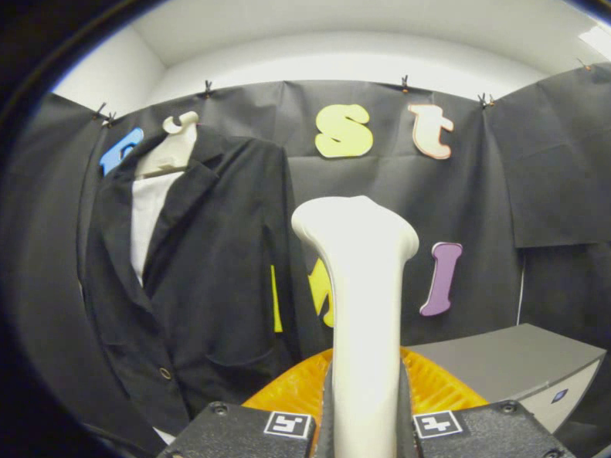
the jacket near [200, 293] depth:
31.6 cm
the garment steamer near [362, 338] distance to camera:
10.4 cm
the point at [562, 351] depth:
22.6 cm
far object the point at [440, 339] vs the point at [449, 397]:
the point at [440, 339]
